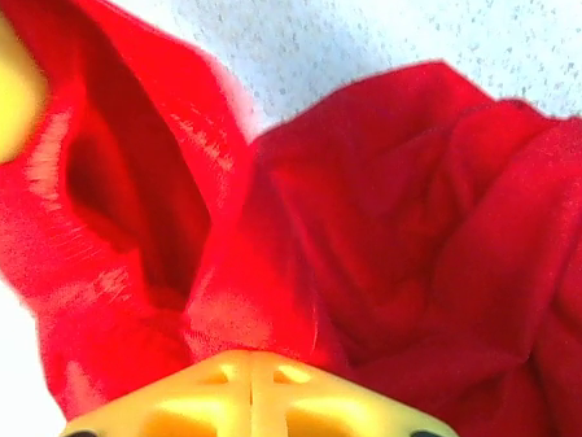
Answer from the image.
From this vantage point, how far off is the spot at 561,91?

roughly 33.9 cm

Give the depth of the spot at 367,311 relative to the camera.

roughly 26.4 cm

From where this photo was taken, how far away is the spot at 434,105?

roughly 32.0 cm

